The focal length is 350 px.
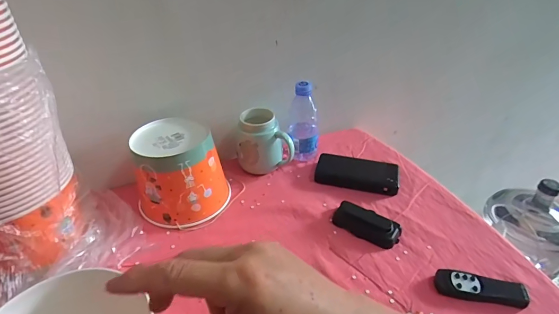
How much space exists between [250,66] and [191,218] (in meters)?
0.307

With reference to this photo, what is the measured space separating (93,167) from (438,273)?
0.578 m

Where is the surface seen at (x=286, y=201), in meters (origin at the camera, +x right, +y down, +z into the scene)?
(0.012, 0.080, 0.636)

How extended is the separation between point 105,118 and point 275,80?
31.9 cm

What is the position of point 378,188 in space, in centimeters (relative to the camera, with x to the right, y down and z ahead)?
(18.4, 5.7, 64.7)

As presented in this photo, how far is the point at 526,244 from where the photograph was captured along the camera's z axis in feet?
3.657

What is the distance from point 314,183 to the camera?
0.675 m

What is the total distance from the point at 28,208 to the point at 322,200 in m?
0.439

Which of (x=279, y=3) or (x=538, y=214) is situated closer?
(x=279, y=3)

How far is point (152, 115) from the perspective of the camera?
0.642 m

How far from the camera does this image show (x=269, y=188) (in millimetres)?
662

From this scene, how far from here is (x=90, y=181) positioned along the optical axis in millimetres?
598

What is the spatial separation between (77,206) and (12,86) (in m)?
0.208

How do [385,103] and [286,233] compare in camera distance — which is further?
[385,103]

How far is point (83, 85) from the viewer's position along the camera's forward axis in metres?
0.576

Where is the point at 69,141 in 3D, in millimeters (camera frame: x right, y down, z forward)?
(-346, -25, 577)

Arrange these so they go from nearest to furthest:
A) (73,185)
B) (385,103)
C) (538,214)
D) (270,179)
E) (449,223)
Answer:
(73,185) → (449,223) → (270,179) → (385,103) → (538,214)

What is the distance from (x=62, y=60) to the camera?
0.549 metres

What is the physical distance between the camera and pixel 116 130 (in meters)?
0.618

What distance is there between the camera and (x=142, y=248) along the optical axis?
55.4cm

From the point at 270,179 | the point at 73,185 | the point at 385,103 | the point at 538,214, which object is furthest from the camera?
the point at 538,214

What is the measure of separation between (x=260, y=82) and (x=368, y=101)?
0.473 meters
